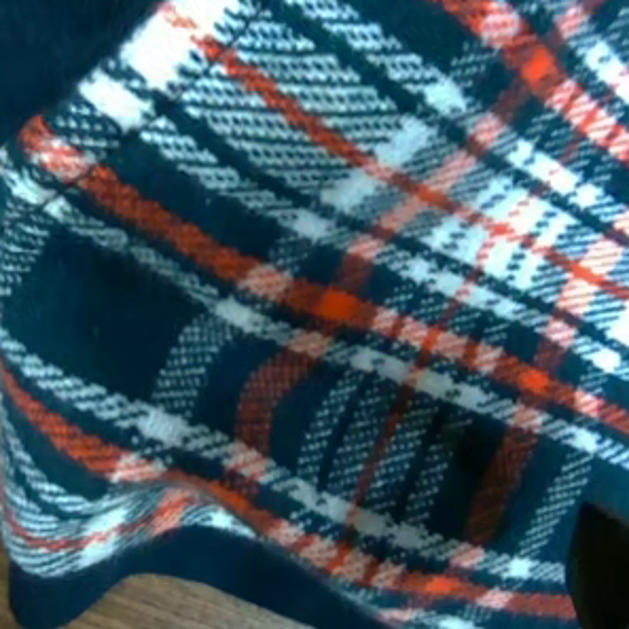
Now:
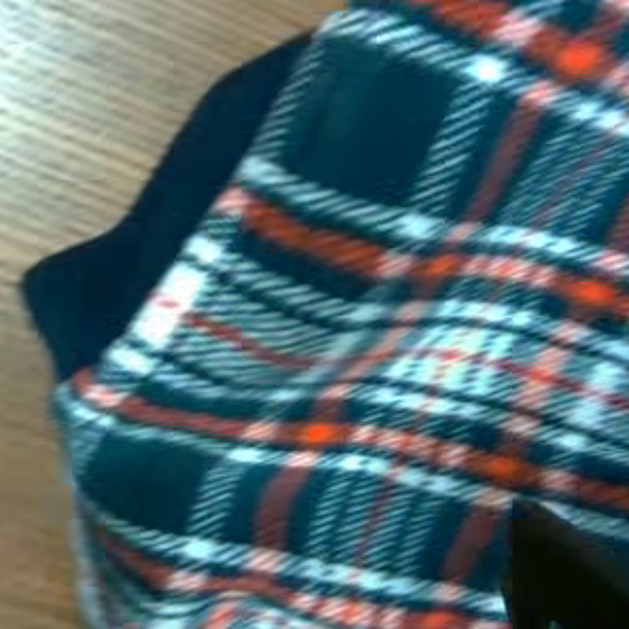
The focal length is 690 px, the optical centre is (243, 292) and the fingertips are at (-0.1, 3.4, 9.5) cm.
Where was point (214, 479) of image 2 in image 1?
[189, 342]
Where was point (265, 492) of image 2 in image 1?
[254, 380]
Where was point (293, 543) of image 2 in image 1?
[279, 455]
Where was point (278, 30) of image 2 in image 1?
out of view
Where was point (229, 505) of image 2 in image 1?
[205, 384]
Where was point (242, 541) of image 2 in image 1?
[219, 429]
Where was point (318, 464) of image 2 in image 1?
[326, 355]
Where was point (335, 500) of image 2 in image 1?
[338, 409]
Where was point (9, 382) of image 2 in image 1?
out of view
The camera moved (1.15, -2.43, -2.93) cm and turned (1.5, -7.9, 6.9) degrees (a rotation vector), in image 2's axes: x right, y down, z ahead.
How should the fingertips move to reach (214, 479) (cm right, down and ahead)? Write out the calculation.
In image 1: (189, 342)
Lens distortion: small
With the camera's turn undone = (189, 342) rotated by (-1.5, 7.9, -6.9) degrees = (292, 361)
Shift in y = 361 − 479 = -118 px
Pixels from centre = 361 − 292 = 69 px
Depth = (focal length × move down − pixels from centre × move ahead) ÷ shift = (690 × (-2.43) − 69 × (-2.93)) ÷ (-118) = (-1676.7 − (-202.17)) ÷ (-118) = -1474.53 ÷ (-118) = 12.5 cm
Right of the camera = (x − centre x) × depth ÷ focal length = (214 − 243) × 12.5 ÷ 690 = -0.5 cm
Down from the camera = (y − centre y) × depth ÷ focal length = (479 − 292) × 12.5 ÷ 690 = 3.4 cm
From the fingertips = (right, down, depth) − fingertips = (-0.5, 3.4, 12.5) − (-0.1, 3.4, 9.5) = (-0.4, 0.0, 3.0) cm
Is that point where the fingertips would close? no
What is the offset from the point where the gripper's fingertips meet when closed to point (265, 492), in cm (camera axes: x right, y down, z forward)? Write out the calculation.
In image 1: (254, 380)
Lens distortion: small
With the camera's turn undone = (254, 380) rotated by (-1.5, 7.9, -6.9) degrees = (362, 392)
Shift in y = 392 − 492 = -100 px
Pixels from centre = 392 − 292 = 100 px
Depth = (focal length × move down − pixels from centre × move ahead) ÷ shift = (690 × (-2.43) − 100 × (-2.93)) ÷ (-100) = (-1676.7 − (-293)) ÷ (-100) = -1383.7 ÷ (-100) = 13.8 cm
Right of the camera = (x − centre x) × depth ÷ focal length = (265 − 243) × 13.8 ÷ 690 = 0.4 cm
Down from the camera = (y − centre y) × depth ÷ focal length = (492 − 292) × 13.8 ÷ 690 = 4.0 cm
From the fingertips = (right, down, depth) − fingertips = (0.4, 4.0, 13.8) − (-0.1, 3.4, 9.5) = (0.5, 0.6, 4.3) cm
Is that point where the fingertips would close? no
